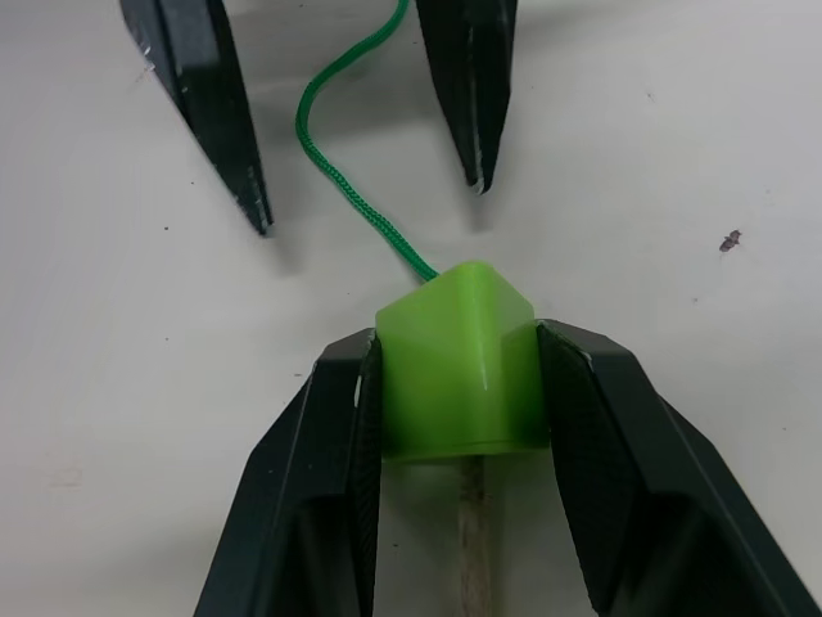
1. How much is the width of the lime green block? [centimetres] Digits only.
2.8
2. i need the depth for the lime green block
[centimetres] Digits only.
8.1
